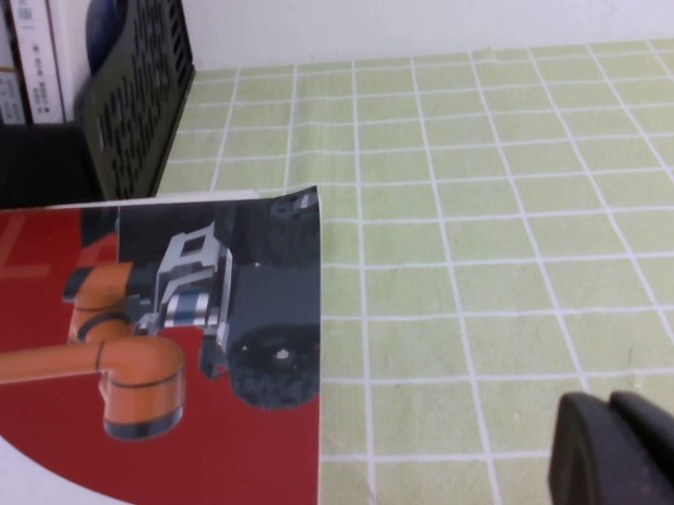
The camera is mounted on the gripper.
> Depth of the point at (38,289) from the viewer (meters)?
That's 0.287 meters.
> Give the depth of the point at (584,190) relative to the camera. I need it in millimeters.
Its depth is about 403 millimeters.
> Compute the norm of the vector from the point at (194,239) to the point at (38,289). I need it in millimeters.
I'd say 69 millimeters.
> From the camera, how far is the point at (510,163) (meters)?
0.427 meters or so.
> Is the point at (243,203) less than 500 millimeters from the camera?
yes
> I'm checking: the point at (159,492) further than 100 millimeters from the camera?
yes
